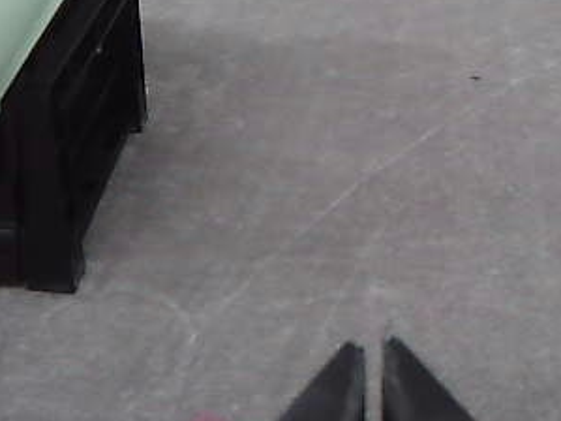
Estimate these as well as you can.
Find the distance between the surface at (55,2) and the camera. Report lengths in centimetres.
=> 24.0
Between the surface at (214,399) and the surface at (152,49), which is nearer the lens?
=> surface at (214,399)
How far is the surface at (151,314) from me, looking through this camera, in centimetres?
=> 29.6
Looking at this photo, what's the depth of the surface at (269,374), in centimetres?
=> 27.6
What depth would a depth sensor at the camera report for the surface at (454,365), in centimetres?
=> 28.1
